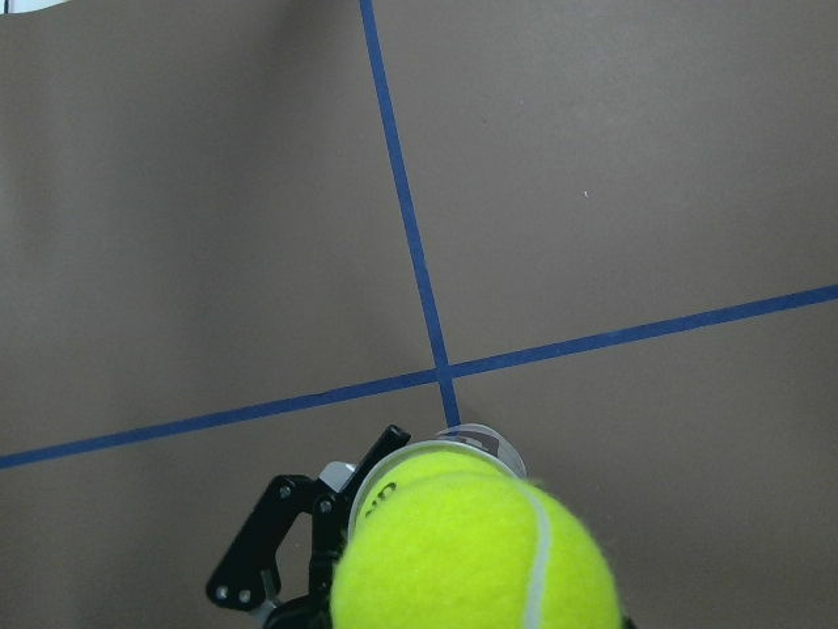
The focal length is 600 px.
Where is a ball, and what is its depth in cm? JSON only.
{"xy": [464, 549], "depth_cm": 12.8}
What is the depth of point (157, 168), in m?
0.482
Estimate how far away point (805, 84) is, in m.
0.427
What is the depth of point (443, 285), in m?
0.441
